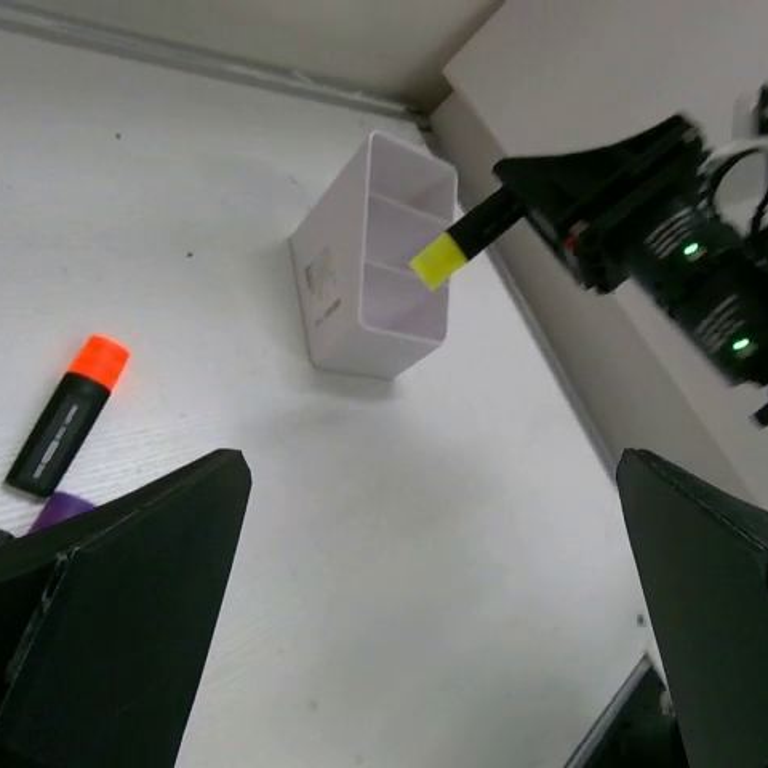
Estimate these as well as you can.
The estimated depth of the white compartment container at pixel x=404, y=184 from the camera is 55 cm.
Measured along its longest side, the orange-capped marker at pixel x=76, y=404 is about 11 cm.
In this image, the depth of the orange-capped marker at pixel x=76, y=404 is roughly 36 cm.
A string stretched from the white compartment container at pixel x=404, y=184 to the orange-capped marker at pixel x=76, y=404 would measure 32 cm.
